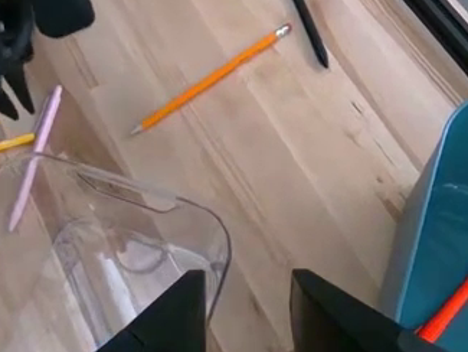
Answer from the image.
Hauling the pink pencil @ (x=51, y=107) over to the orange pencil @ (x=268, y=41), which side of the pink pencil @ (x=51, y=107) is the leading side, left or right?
Right.
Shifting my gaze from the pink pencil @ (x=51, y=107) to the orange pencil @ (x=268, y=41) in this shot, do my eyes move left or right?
Right.
